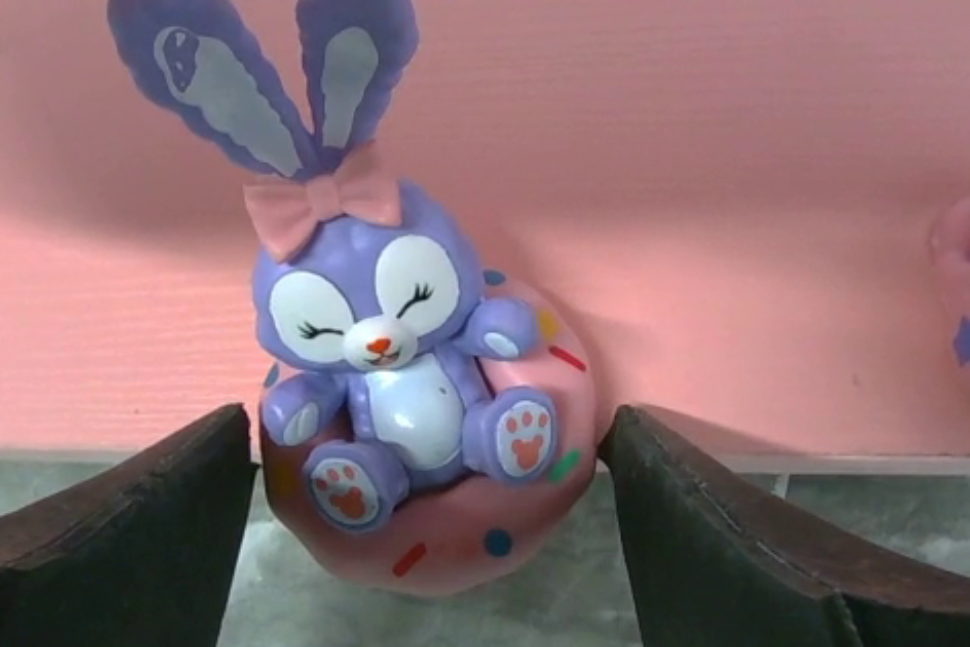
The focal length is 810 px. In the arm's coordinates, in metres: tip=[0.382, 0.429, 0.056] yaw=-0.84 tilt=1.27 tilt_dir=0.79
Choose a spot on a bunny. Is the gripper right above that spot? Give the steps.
Bunny: pixel (370, 302)
Going straight down, the gripper lands at: (428, 429)
Error right in the picture ≈ -0.002 m
Error up in the picture ≈ 0.010 m
Picture right, in the arm's axes = (cos(yaw), sin(yaw)) = (cos(-0.84), sin(-0.84)) = (0.667, -0.745)
Picture up, in the arm's axes = (-sin(yaw), cos(yaw)) = (0.745, 0.667)
Move = error right × picture right + error up × picture up = -0.002 × (0.667, -0.745) + 0.010 × (0.745, 0.667) = (0.006, 0.008) m
New position = tip + move = (0.382, 0.429) + (0.006, 0.008) = (0.388, 0.437) m
Length of the move = √(0.006² + 0.008²) = 0.010 m
Lined up (within 0.02 m)? 0.010 < 0.02, so yes
